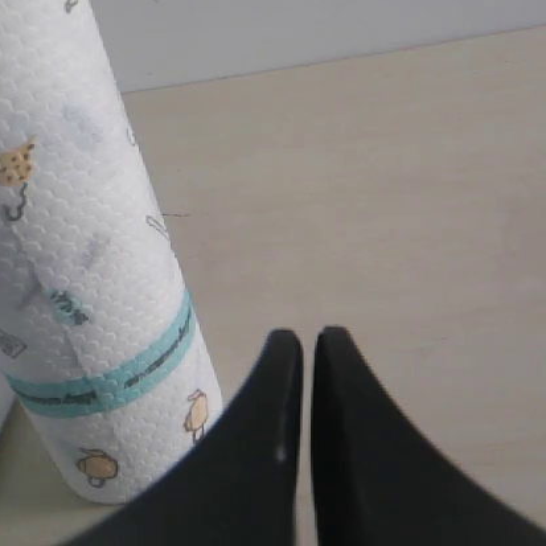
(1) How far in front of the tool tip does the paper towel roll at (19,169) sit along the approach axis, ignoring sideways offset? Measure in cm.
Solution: 10.0
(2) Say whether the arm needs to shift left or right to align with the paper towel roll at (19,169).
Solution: left
